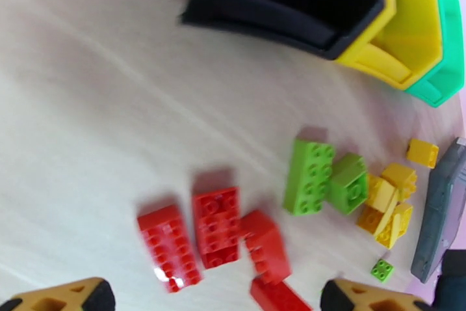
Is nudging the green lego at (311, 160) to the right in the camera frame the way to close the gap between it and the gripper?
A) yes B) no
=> B
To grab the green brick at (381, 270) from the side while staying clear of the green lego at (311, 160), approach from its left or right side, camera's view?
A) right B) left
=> A
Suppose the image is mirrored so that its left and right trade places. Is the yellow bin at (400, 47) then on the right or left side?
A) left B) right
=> A
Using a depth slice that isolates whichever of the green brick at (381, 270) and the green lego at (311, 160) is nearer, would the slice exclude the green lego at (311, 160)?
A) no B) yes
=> A
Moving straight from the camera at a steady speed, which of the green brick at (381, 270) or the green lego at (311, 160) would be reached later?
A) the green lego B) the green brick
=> B
